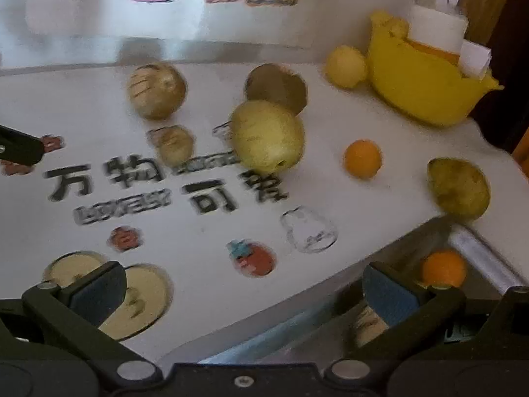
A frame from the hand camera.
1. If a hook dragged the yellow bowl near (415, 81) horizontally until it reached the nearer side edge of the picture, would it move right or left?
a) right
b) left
a) right
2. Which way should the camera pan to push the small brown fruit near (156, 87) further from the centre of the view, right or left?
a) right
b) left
a) right
